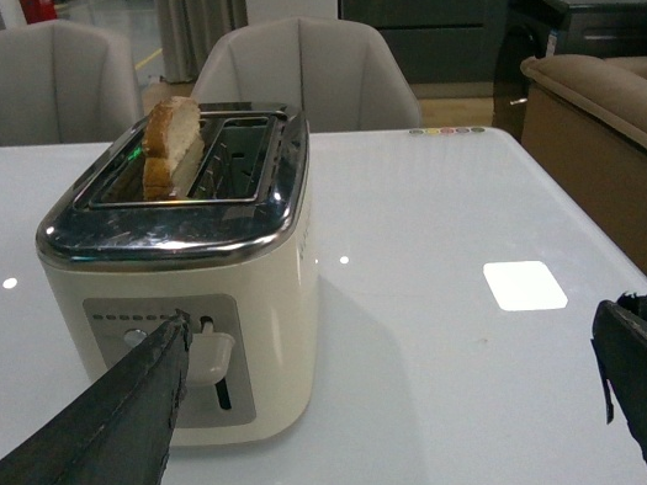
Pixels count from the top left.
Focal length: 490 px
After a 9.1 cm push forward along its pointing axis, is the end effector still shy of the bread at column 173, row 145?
yes
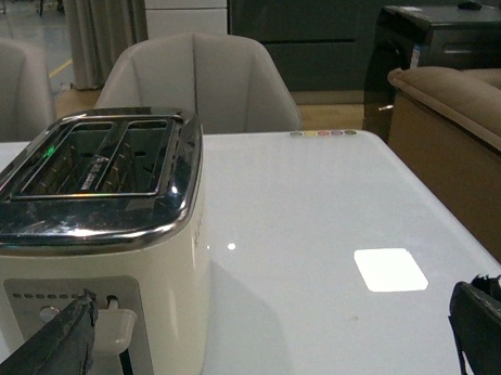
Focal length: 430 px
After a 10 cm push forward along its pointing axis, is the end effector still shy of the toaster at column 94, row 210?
yes
